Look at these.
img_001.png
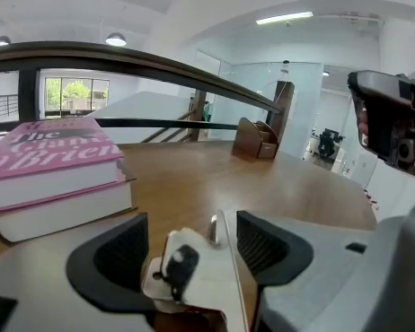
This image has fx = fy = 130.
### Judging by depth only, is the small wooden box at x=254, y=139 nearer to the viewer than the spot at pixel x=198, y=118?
yes

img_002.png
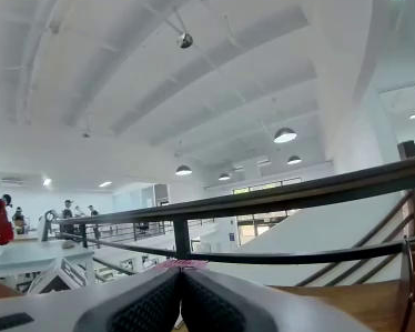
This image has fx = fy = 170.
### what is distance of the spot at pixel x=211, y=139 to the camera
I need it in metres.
5.93 m

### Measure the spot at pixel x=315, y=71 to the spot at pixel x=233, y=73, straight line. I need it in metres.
2.14 m

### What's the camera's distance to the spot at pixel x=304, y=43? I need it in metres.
2.84 m

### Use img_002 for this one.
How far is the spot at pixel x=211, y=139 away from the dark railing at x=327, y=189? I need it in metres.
5.60 m

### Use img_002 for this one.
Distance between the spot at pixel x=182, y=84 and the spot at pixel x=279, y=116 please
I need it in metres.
3.28 m

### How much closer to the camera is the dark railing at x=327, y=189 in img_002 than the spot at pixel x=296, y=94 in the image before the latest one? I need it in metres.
2.12 m

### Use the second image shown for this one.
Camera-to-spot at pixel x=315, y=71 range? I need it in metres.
3.62 m

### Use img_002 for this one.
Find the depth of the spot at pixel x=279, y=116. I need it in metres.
5.19 m

